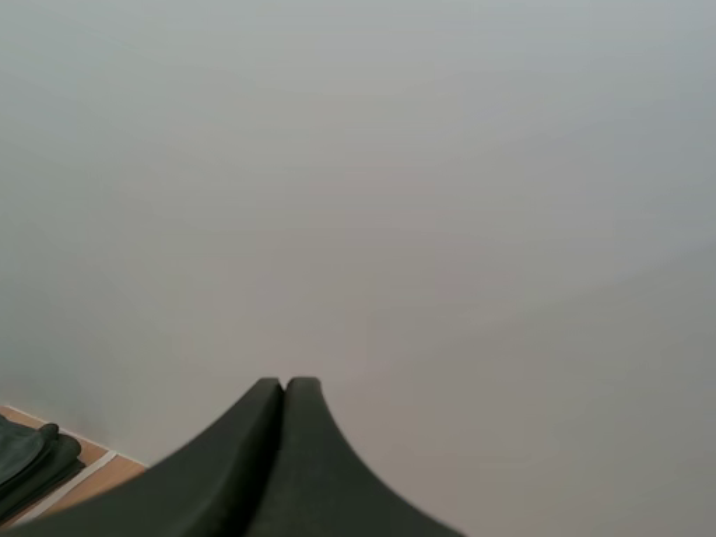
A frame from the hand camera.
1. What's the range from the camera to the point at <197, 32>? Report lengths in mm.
460
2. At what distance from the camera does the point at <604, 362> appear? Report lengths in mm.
418
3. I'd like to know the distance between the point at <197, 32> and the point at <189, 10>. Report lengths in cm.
2.0
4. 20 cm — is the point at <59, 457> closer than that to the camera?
Nope.
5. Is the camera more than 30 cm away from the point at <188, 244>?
Yep.
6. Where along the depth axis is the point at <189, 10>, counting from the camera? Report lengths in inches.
18.0
